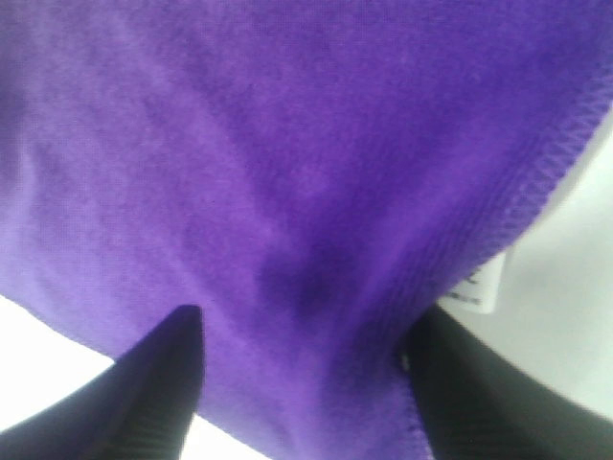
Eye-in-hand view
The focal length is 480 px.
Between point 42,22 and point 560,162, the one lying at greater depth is point 42,22.
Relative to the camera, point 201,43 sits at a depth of 12.8 centimetres.
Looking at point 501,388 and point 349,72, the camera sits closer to point 501,388.
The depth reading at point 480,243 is 10.7 centimetres.
